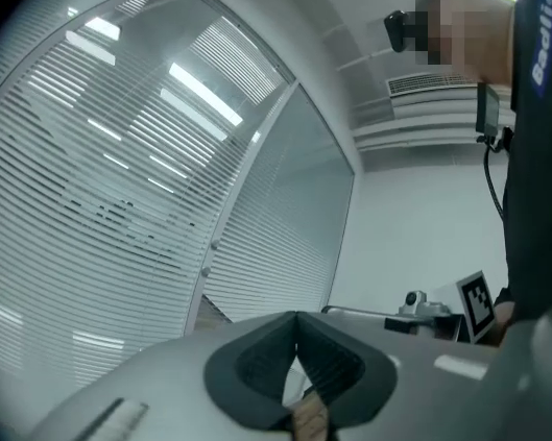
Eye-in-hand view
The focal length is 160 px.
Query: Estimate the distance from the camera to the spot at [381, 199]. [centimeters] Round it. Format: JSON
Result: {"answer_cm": 120}
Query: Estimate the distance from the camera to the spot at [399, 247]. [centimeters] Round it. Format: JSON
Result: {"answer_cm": 92}
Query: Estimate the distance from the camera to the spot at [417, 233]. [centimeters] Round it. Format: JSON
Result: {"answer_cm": 89}
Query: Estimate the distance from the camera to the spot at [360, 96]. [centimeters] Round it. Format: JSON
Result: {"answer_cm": 145}
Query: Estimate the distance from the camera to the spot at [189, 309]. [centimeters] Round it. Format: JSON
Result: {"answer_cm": 46}
